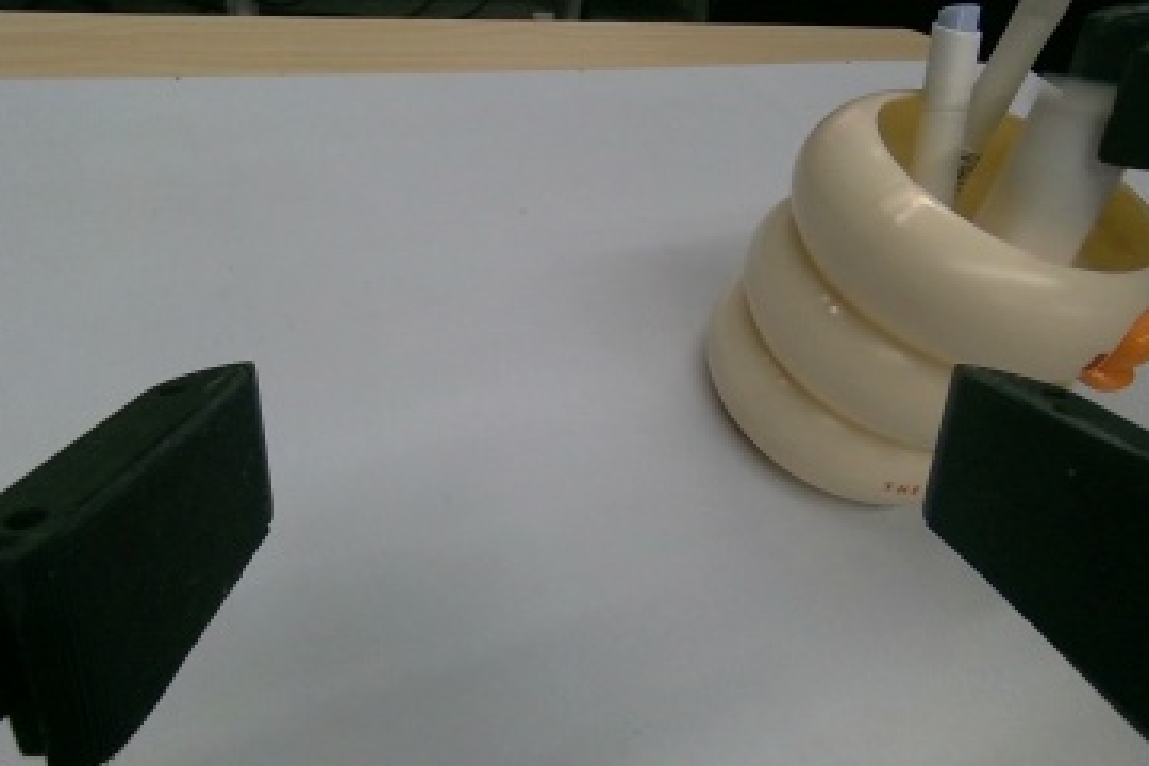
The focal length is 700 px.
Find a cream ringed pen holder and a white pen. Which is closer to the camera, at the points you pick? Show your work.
Cream ringed pen holder: at (882, 295), depth ≈ 17.4 cm
White pen: at (952, 49), depth ≈ 19.6 cm
Compare the depths: 17.4 < 19.6
Answer: cream ringed pen holder
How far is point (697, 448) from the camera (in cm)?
23.1
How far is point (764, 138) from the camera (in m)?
0.37
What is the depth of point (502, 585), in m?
0.19
